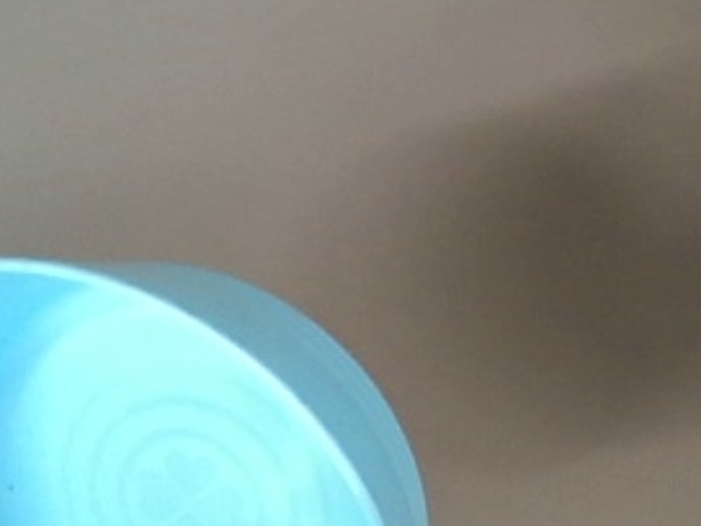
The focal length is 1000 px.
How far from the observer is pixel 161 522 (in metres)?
0.208

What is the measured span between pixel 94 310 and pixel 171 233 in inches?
6.43

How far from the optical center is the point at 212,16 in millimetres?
328

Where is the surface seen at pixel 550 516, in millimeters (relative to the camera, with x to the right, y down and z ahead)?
(74, 94, 363)

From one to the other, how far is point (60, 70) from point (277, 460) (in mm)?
200

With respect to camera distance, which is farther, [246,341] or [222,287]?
[222,287]

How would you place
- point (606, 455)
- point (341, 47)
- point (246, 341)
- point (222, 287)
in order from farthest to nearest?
point (606, 455), point (341, 47), point (222, 287), point (246, 341)

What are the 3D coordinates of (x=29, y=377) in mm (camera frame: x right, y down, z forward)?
(-62, 23, 204)

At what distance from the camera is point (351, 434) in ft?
0.490

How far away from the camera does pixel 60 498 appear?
210mm

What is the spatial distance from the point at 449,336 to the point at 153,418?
0.532ft

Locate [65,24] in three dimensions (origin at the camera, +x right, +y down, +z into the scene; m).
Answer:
(-0.092, -0.078, 0.342)

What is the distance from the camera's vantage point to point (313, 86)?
0.327m

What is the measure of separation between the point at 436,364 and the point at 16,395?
0.577ft

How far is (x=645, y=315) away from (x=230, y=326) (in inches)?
8.29

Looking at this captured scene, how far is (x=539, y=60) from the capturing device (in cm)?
30.4

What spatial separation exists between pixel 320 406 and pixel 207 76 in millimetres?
211

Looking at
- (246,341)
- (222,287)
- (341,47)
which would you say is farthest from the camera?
(341,47)

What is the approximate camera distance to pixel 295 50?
1.065 feet

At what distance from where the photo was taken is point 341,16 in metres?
0.317

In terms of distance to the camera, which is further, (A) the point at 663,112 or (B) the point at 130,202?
(B) the point at 130,202

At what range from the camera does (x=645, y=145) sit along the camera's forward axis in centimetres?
30.4

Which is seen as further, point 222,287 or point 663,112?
point 663,112
